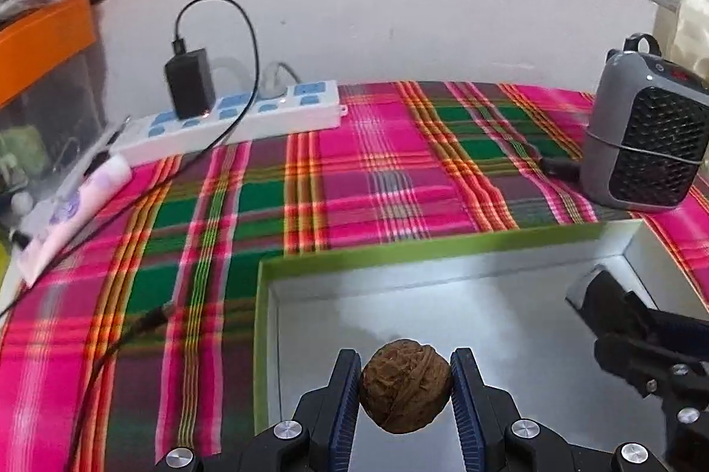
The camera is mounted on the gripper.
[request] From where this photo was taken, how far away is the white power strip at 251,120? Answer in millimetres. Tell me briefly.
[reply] Looking through the camera, the white power strip at 251,120 is about 301 millimetres away.
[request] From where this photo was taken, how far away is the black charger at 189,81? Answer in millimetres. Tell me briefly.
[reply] Looking through the camera, the black charger at 189,81 is about 270 millimetres away.
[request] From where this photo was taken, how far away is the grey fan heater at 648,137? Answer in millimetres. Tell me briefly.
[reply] Looking through the camera, the grey fan heater at 648,137 is about 210 millimetres away.
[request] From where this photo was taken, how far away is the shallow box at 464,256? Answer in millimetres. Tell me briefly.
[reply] Looking through the camera, the shallow box at 464,256 is about 194 millimetres away.
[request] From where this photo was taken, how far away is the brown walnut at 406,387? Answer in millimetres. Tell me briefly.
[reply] Looking through the camera, the brown walnut at 406,387 is about 101 millimetres away.
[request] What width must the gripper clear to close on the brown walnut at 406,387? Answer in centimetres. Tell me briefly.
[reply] A grasp on the brown walnut at 406,387 requires a jaw opening of about 2.9 centimetres.
